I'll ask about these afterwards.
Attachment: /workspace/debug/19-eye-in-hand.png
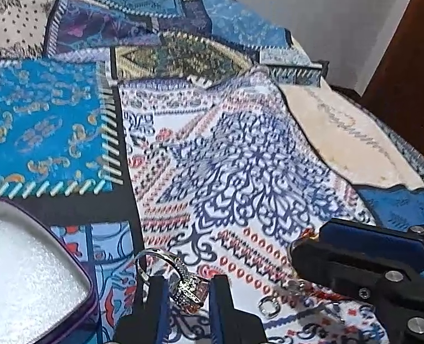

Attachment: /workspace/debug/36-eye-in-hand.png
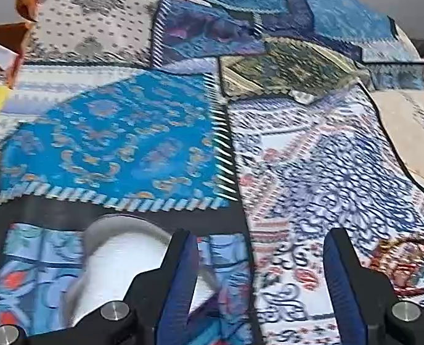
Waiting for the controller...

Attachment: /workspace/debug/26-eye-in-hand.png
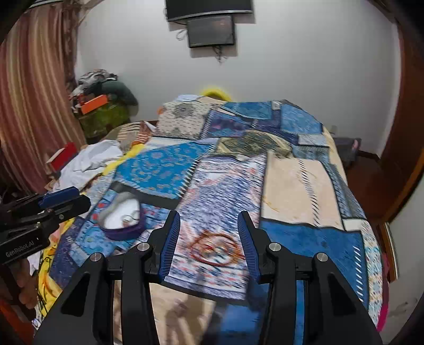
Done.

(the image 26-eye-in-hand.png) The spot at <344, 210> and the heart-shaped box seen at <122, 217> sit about 44 cm from each other.
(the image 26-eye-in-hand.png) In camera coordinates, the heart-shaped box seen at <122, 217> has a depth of 27 cm.
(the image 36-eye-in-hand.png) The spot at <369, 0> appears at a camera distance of 157 cm.
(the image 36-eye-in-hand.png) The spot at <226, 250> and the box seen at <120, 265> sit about 9 cm from each other.
